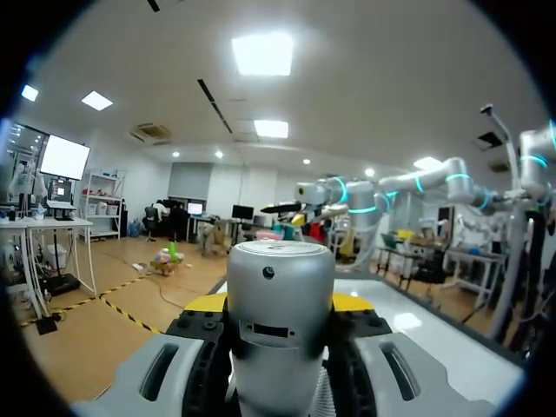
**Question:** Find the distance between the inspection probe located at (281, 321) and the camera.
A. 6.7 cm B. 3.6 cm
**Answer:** A. 6.7 cm

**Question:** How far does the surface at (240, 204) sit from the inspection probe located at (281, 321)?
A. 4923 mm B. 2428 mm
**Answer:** A. 4923 mm

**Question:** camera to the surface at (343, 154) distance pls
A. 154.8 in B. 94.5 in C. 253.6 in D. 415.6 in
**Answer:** A. 154.8 in

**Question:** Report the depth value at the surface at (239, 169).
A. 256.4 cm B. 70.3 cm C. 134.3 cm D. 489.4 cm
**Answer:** D. 489.4 cm

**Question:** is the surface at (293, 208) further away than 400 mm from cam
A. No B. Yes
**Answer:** B. Yes

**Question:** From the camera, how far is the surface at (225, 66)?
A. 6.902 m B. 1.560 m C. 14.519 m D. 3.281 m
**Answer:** B. 1.560 m

